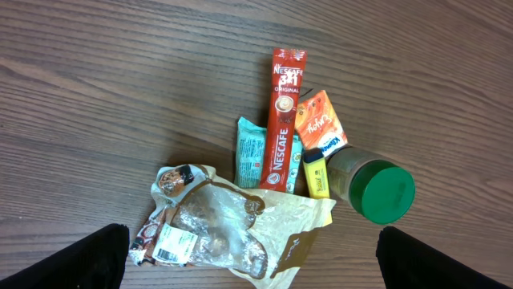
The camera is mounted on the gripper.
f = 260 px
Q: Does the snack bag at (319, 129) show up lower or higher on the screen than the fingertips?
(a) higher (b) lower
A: a
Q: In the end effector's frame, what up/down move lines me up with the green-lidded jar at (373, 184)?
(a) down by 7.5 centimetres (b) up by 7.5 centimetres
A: a
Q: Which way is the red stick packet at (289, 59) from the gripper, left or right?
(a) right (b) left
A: a
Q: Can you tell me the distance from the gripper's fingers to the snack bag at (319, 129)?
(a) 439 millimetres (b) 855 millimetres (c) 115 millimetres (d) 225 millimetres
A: d
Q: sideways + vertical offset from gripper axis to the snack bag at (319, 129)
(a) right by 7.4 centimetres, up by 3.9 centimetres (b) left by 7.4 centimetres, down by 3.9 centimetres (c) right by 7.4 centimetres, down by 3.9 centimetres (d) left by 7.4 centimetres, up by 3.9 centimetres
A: c
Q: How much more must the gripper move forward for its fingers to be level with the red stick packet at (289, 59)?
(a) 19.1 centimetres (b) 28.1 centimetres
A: a
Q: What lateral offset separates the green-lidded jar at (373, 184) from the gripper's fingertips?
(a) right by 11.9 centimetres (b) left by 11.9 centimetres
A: a
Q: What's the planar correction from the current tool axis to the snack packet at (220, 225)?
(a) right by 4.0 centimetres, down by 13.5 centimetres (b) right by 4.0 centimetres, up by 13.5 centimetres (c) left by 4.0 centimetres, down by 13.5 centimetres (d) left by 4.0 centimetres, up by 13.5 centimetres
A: c
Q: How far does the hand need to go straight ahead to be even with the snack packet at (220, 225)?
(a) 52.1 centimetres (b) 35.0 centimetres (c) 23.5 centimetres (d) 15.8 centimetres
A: d
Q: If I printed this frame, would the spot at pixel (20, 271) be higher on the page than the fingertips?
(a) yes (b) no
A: b
